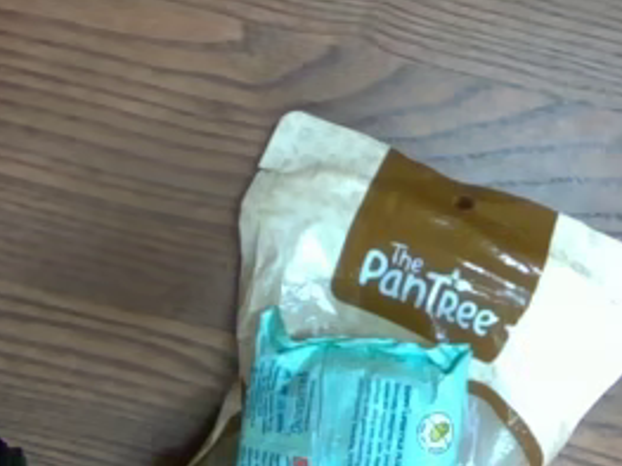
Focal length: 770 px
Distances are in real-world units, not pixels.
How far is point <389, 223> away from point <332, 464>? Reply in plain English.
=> Looks like 84 mm.
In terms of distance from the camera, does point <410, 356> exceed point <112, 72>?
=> no
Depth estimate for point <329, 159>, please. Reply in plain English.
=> 289 mm.
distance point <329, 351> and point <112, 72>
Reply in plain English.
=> Estimated: 145 mm.
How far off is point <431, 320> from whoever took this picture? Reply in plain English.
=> Around 266 mm.
